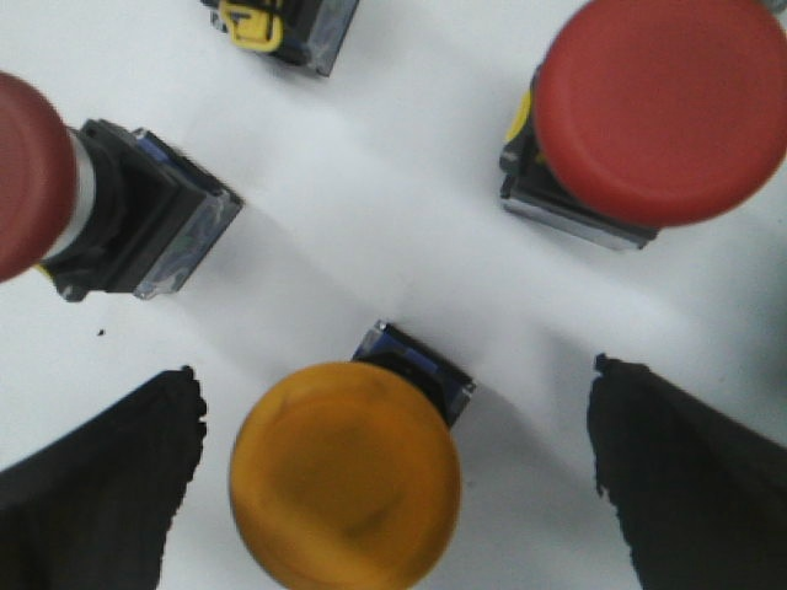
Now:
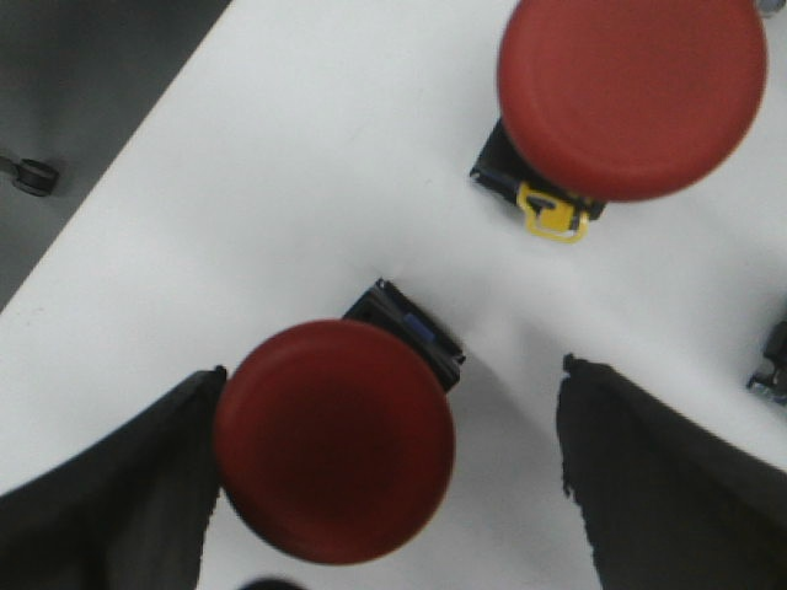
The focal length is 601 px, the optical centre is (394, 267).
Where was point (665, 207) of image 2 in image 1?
[414, 50]
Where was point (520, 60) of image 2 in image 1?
moved
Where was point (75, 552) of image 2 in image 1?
on the gripper
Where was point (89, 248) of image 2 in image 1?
out of view
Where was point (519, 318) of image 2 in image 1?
[293, 170]
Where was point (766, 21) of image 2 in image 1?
out of view
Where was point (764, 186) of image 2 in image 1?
[500, 20]
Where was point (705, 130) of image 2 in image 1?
moved
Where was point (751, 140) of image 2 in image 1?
out of view
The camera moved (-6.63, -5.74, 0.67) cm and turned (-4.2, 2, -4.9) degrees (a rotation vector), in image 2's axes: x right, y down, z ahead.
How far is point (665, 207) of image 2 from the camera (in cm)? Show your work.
In image 1: (414, 50)
Lens distortion: small
Without the rotation = (414, 50) rotated by (4.2, -2, 4.9) degrees = (414, 1)
Disparity in x = 414 - 665 = -251 px
Pixels from centre = 414 - 394 = 20 px
Depth = (focal length × move right - pixels from centre × move ahead) / disparity = (601 × (-6.63) - 20 × 0.67) / (-251) = (-3984.63 - 13.4) / (-251) = -3998.03 / (-251) = 15.9 cm
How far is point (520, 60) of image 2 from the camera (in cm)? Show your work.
In image 1: it moved, so can't triangulate
Depth ≈ 8.8 cm
